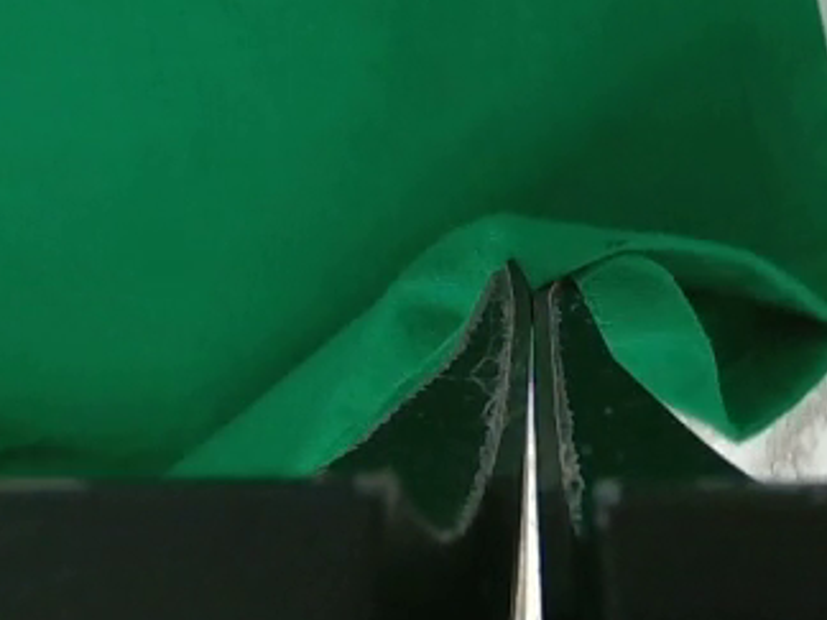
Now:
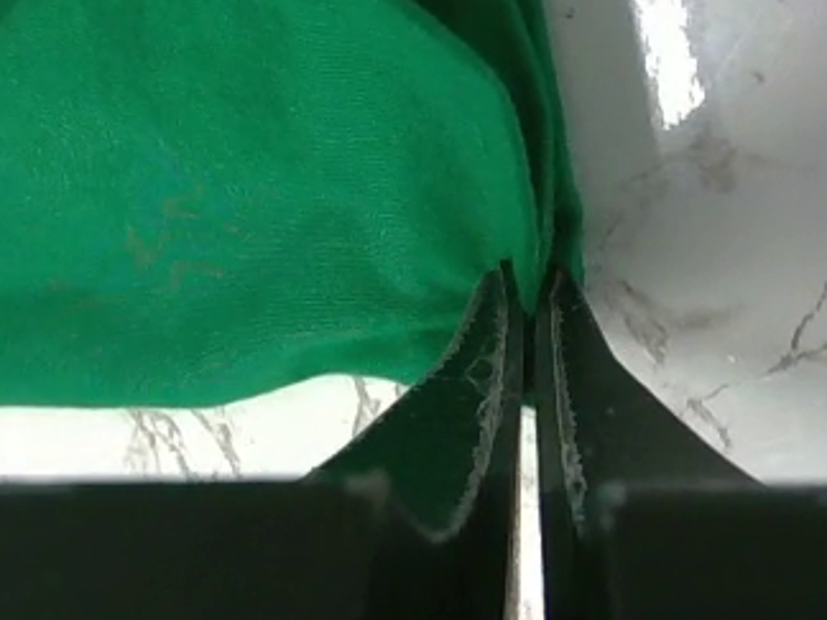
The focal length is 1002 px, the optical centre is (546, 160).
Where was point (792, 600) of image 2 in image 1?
on the gripper
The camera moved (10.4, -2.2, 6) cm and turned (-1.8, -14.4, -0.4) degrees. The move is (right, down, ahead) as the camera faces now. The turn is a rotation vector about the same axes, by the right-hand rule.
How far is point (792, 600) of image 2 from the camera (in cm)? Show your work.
Same point in image 1: it moves with the camera, so can't triangulate
Depth by eye: about 3.1 cm
